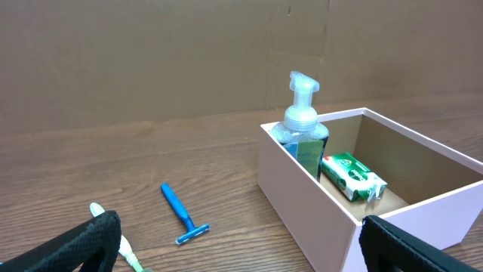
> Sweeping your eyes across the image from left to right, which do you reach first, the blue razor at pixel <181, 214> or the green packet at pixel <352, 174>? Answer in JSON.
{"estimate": "the blue razor"}
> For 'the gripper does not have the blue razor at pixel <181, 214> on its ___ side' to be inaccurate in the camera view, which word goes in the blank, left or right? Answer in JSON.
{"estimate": "left"}
